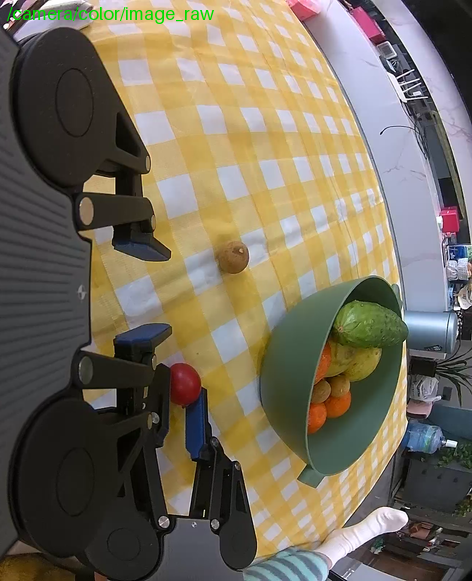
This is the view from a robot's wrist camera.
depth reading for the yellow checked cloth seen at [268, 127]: 0.25 metres
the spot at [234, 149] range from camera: 0.22 metres
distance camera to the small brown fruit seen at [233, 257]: 0.20 metres
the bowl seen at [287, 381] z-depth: 0.19 metres
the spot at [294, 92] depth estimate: 0.28 metres
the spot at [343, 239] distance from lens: 0.33 metres
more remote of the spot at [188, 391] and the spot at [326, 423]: the spot at [326, 423]
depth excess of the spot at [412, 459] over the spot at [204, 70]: 1.66 metres
